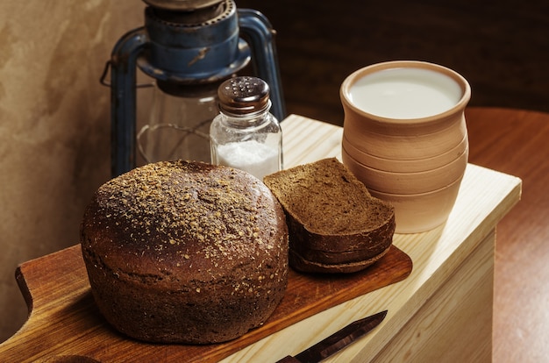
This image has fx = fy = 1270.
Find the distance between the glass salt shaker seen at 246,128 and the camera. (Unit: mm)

Roughly 1014 mm.

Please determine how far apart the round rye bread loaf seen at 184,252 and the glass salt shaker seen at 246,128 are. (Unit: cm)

I get 16.4 cm.

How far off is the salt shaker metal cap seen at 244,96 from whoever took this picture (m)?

Its depth is about 0.977 m.

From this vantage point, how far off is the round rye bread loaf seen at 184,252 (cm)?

Its depth is about 88.5 cm.

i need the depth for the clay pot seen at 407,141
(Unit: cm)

It's roughly 96.7 cm from the lens.

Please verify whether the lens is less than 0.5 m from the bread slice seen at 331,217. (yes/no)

no

